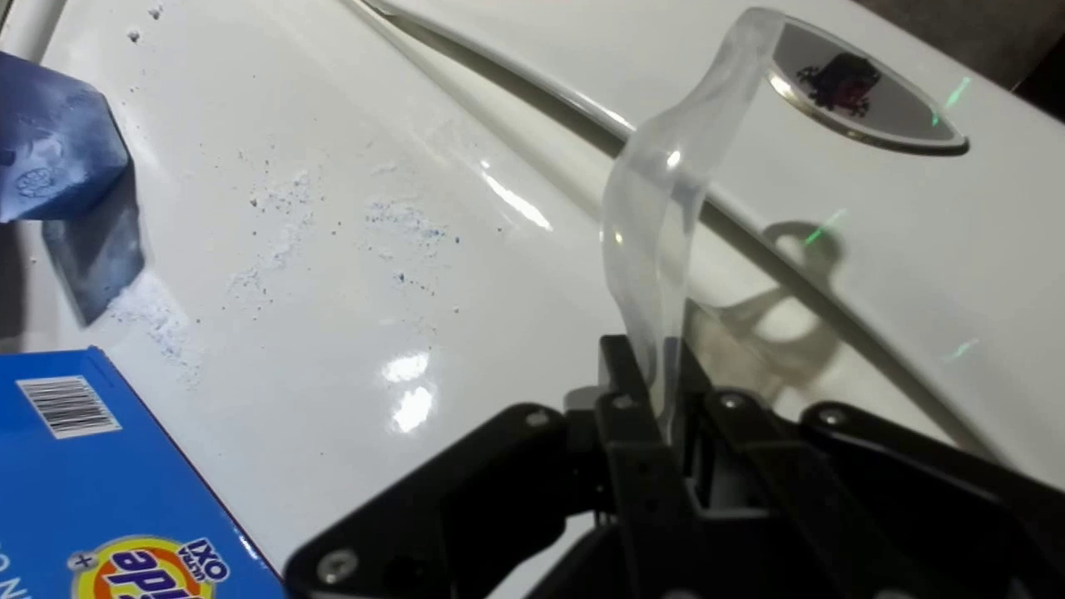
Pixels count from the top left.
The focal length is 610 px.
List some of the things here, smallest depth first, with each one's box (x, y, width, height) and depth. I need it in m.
- blue detergent box: [0, 348, 285, 251]; 0.249 m
- blue detergent box: [0, 52, 130, 171]; 0.286 m

